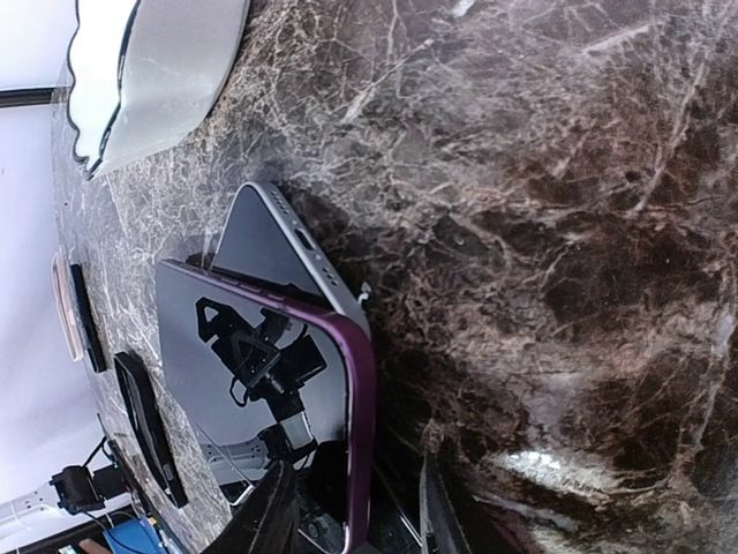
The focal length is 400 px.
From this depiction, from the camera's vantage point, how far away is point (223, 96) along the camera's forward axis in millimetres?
132

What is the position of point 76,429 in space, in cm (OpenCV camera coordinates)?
(-65.4, 35.2, 71.0)

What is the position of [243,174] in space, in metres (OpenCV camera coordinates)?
(-0.040, -0.036, 0.131)

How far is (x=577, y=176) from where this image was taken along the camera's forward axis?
63 millimetres

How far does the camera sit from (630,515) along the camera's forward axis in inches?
2.47

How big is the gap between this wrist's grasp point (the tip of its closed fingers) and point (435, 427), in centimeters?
2.4

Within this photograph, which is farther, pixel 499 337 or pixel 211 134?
pixel 211 134

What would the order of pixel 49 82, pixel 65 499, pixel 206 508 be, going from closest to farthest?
pixel 206 508 < pixel 65 499 < pixel 49 82

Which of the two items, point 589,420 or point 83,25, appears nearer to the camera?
point 589,420

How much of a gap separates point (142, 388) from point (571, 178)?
317 millimetres

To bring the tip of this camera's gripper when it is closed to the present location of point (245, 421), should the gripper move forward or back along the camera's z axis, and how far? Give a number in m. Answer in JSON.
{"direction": "forward", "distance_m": 0.027}

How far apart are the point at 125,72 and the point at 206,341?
0.309ft

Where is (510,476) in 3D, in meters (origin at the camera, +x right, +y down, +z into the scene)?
(0.037, 0.048, 0.083)

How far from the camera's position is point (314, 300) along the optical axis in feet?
0.318

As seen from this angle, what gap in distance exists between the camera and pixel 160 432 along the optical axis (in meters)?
0.286

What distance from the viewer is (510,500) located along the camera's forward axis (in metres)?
0.084

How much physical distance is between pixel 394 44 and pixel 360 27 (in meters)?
0.013

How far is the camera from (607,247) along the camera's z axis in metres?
0.062

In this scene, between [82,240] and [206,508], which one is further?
[82,240]

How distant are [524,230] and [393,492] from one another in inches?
3.20

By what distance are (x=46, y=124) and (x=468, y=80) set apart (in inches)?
36.01

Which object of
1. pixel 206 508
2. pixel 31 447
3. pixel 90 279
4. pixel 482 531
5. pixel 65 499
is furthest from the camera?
pixel 31 447

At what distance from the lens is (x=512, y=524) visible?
0.084 meters

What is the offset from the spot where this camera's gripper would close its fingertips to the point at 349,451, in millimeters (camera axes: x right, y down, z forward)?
(-2, -13, -10)

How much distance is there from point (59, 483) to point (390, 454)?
2.440ft

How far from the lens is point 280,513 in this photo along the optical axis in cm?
7.9

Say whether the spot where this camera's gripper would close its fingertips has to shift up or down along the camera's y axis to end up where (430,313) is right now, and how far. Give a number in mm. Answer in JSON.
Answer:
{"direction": "up", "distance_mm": 44}
